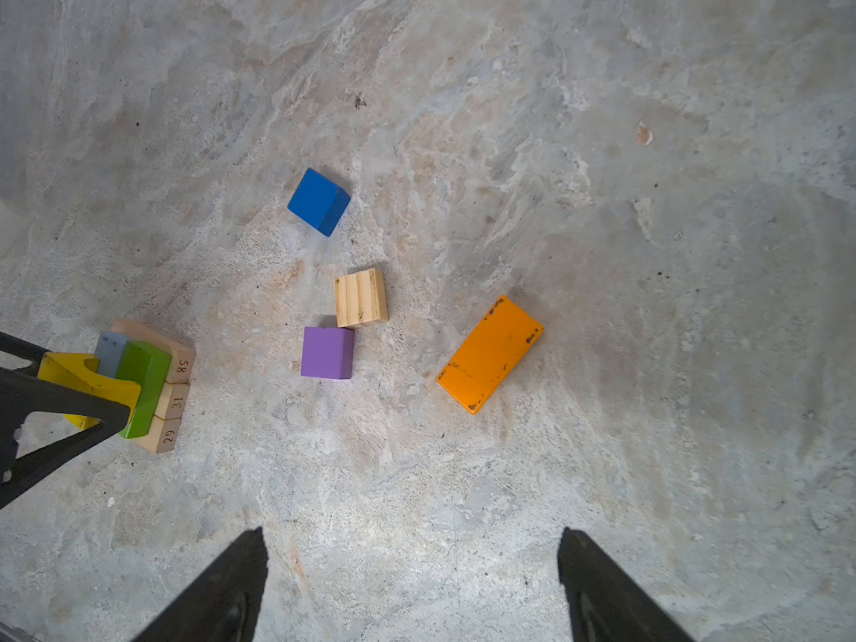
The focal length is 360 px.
**Question:** Assuming camera axes x right, y down, z forward, what's the position vector of the orange bar with respect to the gripper fingertips, in metres?
**Answer:** (0.045, -0.046, 0.102)

